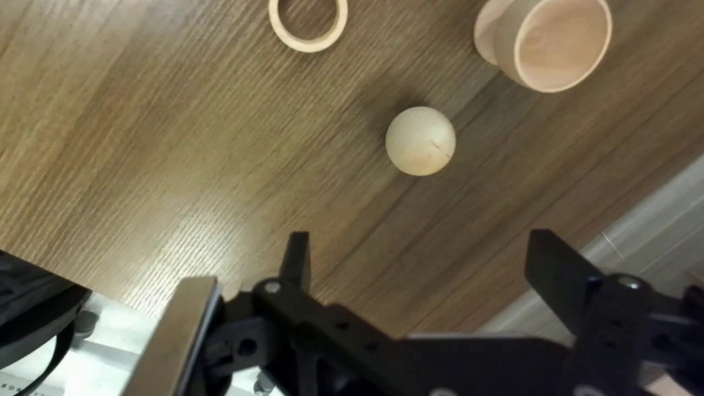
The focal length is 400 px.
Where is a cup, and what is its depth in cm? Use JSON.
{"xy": [561, 44], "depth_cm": 19.8}
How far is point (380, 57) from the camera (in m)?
0.238
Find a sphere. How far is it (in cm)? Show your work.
Pixel: (421, 141)
Edge pixels: (395, 166), (445, 116)
Apparent size = √((445 − 395)² + (166 − 116)²) = 71 px
Actual size ≈ 4.0 cm
Distance from the camera = focal length × actual size ÷ apparent size = 400 × 4.0 ÷ 71 = 22.5 cm
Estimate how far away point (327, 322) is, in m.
0.091
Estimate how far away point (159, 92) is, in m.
0.235
